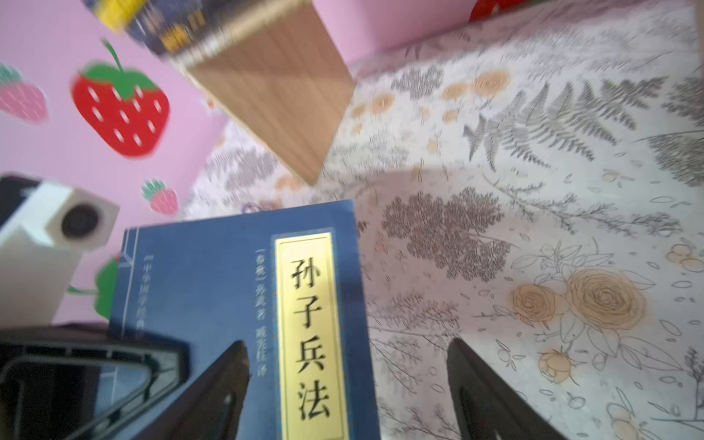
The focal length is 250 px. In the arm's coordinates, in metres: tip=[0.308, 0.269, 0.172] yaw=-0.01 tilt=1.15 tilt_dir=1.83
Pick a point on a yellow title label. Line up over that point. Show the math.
Yellow title label: at (314, 404)
Going straight down, the gripper lands at: (378, 363)
Offset right in the picture ≈ -0.031 m
Offset up in the picture ≈ -0.014 m
Picture right, in the arm's axes = (cos(yaw), sin(yaw)) = (cos(-0.01), sin(-0.01)) = (1.000, -0.010)
Picture up, in the arm's axes = (-sin(yaw), cos(yaw)) = (0.010, 1.000)
Move = offset right * picture right + offset up * picture up = -0.031 * (1.000, -0.010) + (-0.014) * (0.010, 1.000) = (-0.031, -0.014) m
New position = tip + move = (0.308, 0.269) + (-0.031, -0.014) = (0.277, 0.255) m
Distance to move = sqrt((-0.031)^2 + (-0.014)^2) = 0.034 m
Already lined up (within 0.02 m)? 0.034 >= 0.02, so no
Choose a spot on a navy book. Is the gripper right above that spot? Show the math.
Navy book: at (253, 278)
Going straight down, the gripper lands at: (378, 363)
Offset right in the picture ≈ -0.052 m
Offset up in the picture ≈ 0.036 m
Picture right, in the arm's axes = (cos(yaw), sin(yaw)) = (cos(-0.01), sin(-0.01)) = (1.000, -0.010)
Picture up, in the arm's axes = (-sin(yaw), cos(yaw)) = (0.010, 1.000)
Move = offset right * picture right + offset up * picture up = -0.052 * (1.000, -0.010) + 0.036 * (0.010, 1.000) = (-0.052, 0.037) m
New position = tip + move = (0.308, 0.269) + (-0.052, 0.037) = (0.256, 0.306) m
Distance to move = sqrt((-0.052)^2 + 0.037^2) = 0.064 m
Lined up (within 0.02 m)? 0.064 >= 0.02, so no
